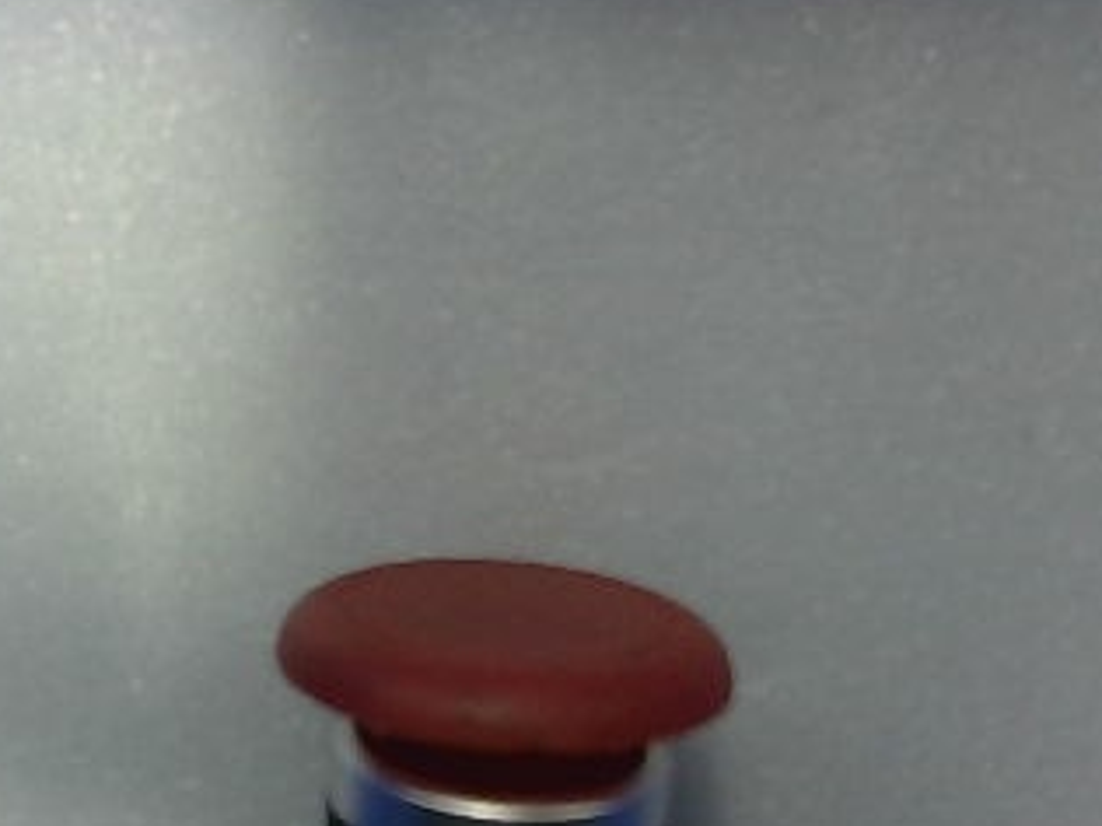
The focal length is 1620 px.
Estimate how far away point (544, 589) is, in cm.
15.3
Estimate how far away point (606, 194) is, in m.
0.158
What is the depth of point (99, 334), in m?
0.161
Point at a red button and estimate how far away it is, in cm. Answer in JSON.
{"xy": [463, 663], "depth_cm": 13.6}
